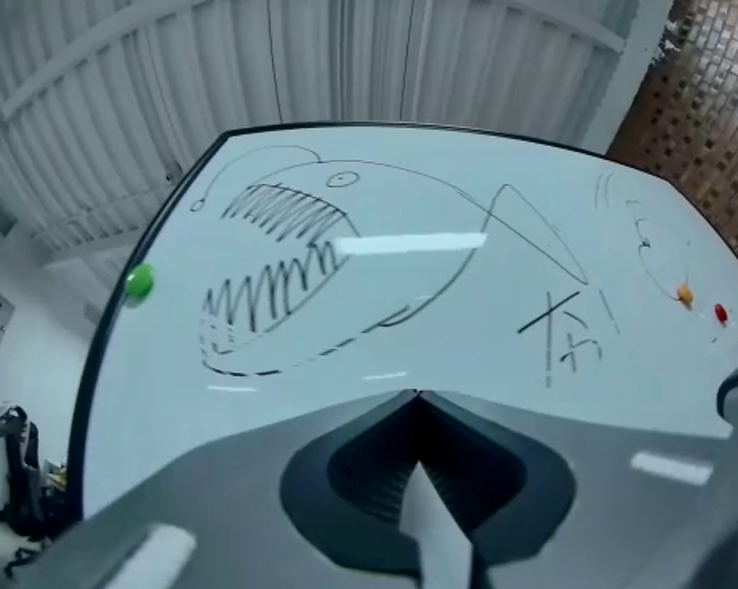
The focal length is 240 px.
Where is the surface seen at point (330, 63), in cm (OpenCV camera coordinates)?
(-26.1, -123.2, 98.6)

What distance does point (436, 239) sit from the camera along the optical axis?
19.0cm

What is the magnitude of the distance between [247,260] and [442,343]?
0.15 meters

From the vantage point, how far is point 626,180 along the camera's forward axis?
30.3cm

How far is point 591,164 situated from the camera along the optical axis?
0.32 meters

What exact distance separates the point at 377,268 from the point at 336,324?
0.167 ft

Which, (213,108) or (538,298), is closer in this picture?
(538,298)

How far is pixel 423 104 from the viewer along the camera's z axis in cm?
119.9

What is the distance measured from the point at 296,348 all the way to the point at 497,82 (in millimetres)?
1799

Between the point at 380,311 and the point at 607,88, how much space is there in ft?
7.08

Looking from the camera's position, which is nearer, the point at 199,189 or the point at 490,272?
the point at 490,272

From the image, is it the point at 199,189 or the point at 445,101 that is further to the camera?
the point at 445,101

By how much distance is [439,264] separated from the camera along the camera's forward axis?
175 mm

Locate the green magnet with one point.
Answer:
(140, 285)

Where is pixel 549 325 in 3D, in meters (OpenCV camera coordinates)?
(0.128, 0.025, 0.144)

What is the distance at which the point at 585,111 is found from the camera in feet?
3.42

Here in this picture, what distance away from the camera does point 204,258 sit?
0.597ft

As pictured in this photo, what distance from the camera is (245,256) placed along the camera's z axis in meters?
0.18
